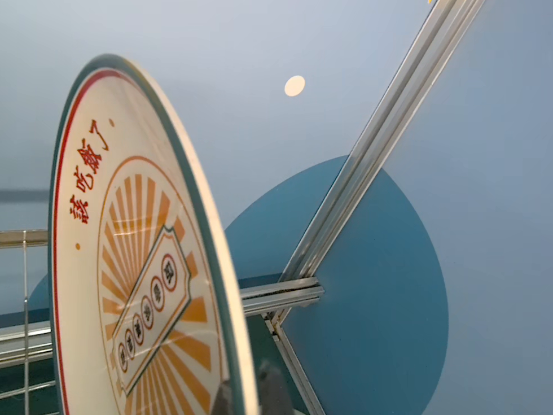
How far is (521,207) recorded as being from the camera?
440 millimetres

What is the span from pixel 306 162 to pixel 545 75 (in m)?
0.274

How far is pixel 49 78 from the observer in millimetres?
303

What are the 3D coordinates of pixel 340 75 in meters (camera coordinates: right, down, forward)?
(0.076, -0.151, 0.469)

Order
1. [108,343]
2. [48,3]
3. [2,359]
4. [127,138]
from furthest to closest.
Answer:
[2,359]
[48,3]
[108,343]
[127,138]

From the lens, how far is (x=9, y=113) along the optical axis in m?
0.304

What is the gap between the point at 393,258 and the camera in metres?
0.567

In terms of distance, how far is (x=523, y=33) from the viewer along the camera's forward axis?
0.430m

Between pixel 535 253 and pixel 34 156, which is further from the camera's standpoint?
pixel 535 253

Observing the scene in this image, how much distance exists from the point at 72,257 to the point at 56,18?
19.0 cm

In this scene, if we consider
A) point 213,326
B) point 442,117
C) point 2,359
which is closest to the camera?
point 213,326

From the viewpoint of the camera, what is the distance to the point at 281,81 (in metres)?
0.429

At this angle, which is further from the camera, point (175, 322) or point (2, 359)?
point (2, 359)

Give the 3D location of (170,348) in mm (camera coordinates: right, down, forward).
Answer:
(-42, 51, 147)

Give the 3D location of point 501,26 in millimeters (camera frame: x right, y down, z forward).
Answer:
(249, -190, 447)

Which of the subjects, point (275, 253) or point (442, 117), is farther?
point (275, 253)

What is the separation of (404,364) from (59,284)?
0.480m

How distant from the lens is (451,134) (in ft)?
1.630

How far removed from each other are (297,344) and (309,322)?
0.173ft

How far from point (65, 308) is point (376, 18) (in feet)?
1.361

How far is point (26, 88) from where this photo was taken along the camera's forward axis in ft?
0.980

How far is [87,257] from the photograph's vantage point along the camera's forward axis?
7.72 inches

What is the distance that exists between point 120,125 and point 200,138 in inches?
10.97
